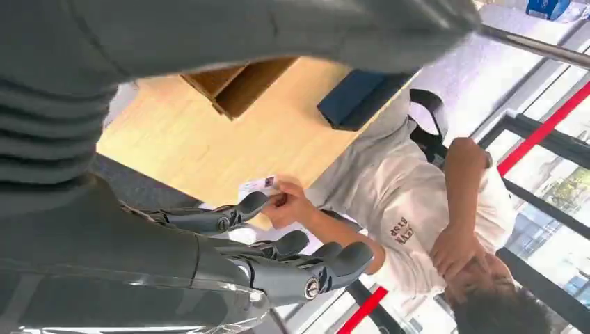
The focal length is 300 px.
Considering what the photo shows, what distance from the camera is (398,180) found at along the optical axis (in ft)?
2.932

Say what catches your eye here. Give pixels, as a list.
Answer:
- small white card (255, 186)
